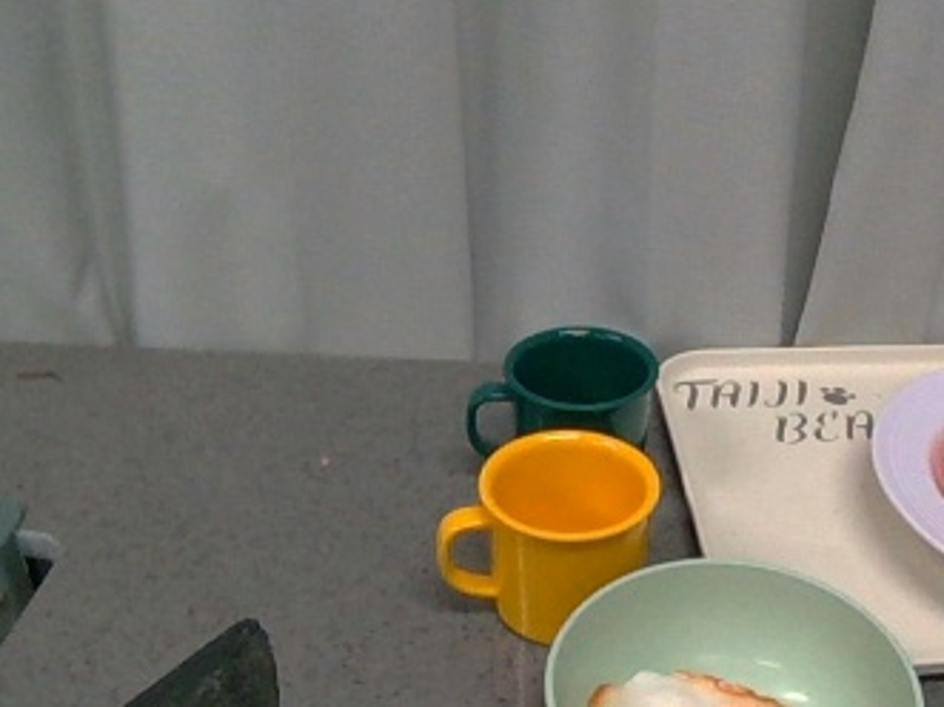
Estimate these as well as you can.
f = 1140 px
In standard image coordinates, is the x value of the green bowl at pixel x=774, y=631 greater than half the image width?
A: no
B: yes
B
From the viewpoint of someone looking out from the camera, is the green bowl at pixel x=774, y=631 on their right or left?
A: left
B: right
B
